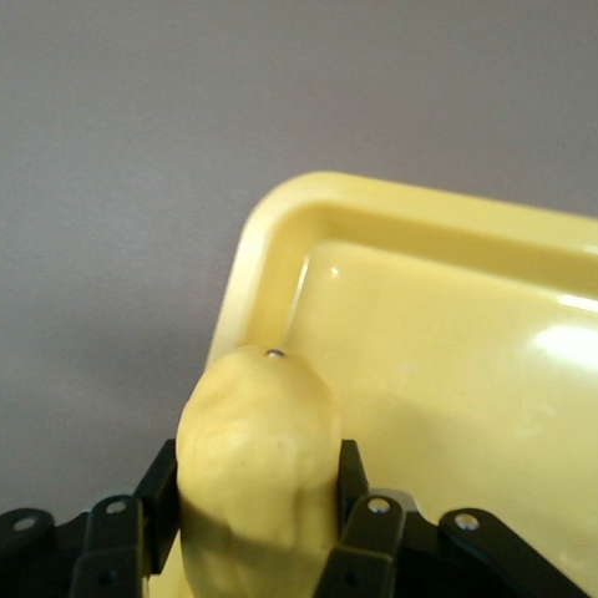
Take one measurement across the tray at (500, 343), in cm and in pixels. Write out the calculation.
True size: about 13.5 cm
Edges: (439, 516), (496, 201)
Size in pixels = sqrt((496 - 439)^2 + (516 - 201)^2) = 320 px
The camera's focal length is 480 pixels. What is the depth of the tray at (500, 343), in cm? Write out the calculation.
Distance from the camera = focal length * true size / size in pixels = 480 * 13.5 / 320 = 20.2 cm
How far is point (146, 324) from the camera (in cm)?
26.1
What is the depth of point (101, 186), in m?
0.280
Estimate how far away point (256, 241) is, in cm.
22.2
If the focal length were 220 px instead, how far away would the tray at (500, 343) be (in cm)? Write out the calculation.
Distance from the camera = focal length * true size / size in pixels = 220 * 13.5 / 320 = 9.3 cm
